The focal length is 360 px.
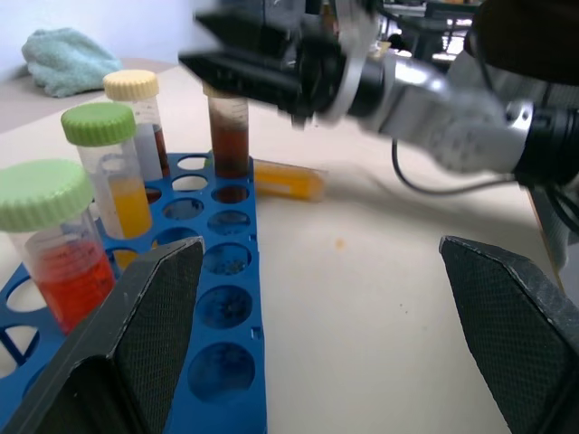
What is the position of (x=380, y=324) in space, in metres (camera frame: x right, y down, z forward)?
(0.057, 0.066, 0.224)

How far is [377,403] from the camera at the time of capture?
0.596ft

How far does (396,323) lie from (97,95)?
23.03 inches

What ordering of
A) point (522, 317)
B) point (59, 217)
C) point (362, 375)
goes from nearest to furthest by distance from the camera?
1. point (522, 317)
2. point (59, 217)
3. point (362, 375)

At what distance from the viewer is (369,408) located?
0.590 feet

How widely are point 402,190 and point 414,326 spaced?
0.172 meters

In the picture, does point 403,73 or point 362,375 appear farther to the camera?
point 403,73

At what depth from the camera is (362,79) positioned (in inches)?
9.89

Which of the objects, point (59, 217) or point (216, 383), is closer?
point (59, 217)

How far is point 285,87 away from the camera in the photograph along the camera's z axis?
237 millimetres

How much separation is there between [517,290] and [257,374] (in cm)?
11.1

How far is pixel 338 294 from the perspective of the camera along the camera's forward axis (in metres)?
0.243

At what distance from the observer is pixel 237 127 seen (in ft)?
0.853

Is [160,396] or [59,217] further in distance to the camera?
[59,217]

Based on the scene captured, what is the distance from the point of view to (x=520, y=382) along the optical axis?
6.8 cm

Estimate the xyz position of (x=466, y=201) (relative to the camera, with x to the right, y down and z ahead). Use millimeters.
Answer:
(174, -18, 348)

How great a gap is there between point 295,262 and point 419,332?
0.319ft

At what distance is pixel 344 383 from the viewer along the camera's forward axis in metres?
0.190

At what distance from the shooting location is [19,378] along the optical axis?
0.470ft

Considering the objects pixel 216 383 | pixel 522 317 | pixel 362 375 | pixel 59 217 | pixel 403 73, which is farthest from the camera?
pixel 403 73

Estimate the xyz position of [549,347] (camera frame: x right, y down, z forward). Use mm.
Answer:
(45, 22, 60)

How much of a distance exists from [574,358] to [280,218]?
26.4 cm

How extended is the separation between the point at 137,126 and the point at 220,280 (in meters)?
0.135
